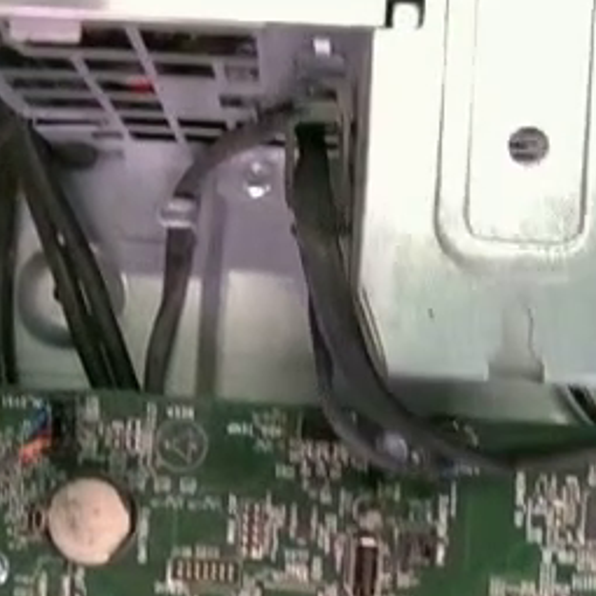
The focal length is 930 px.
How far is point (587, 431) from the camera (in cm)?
21.8
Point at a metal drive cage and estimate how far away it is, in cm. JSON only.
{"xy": [522, 92], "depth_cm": 14.0}
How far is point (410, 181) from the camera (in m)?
0.141
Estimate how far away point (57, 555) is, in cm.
22.5
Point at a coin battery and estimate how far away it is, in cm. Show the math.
Location: (87, 517)
Opposite edges: (57, 489), (118, 550)
Apparent size = √((118 - 57)² + (550 - 489)²) = 86 px
Actual size ≈ 2.0 cm
Depth = focal length · actual size / apparent size = 930 · 2.0 / 86 = 21.6 cm
